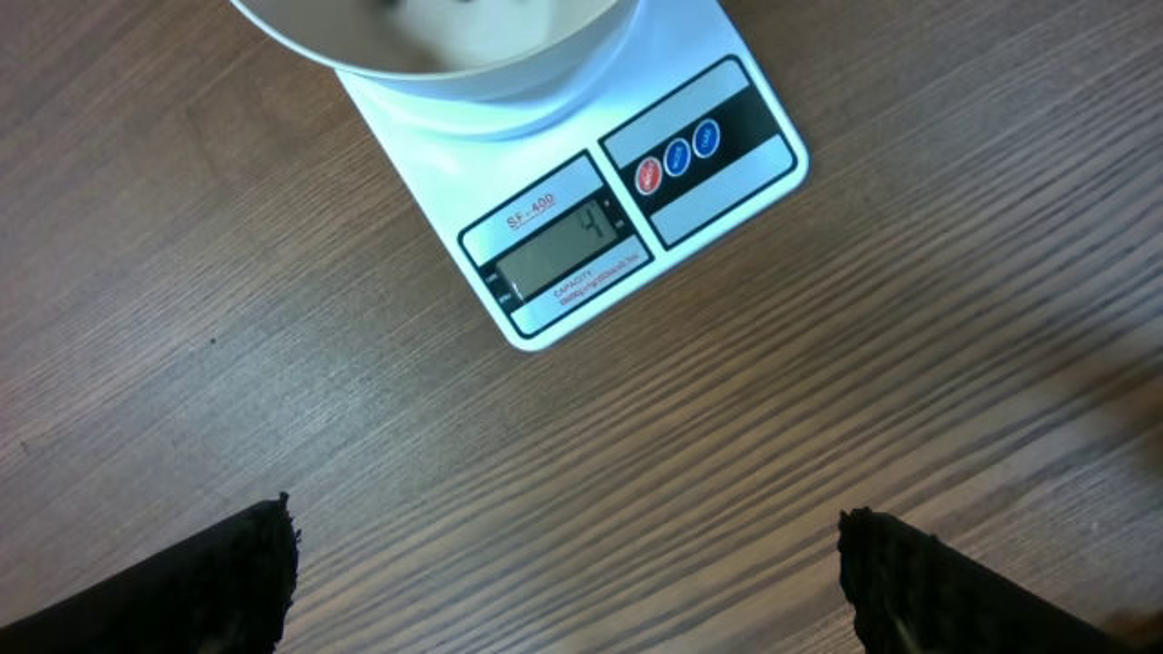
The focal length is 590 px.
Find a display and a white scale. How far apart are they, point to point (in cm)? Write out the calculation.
Display: pixel (578, 235), depth ~ 25.5 cm
White scale: pixel (584, 180), depth ~ 25.2 cm
Offset in the image plane ~ 2.3 cm
Depth offset = 25.5 - 25.2 = 0.3 cm
Straight-line distance = sqrt(offset in the image plane**2 + depth offset**2) = sqrt(2.3**2 + 0.3**2) = 2.3 cm
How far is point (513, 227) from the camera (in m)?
0.254
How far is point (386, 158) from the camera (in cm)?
28.0
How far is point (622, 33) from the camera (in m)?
0.231
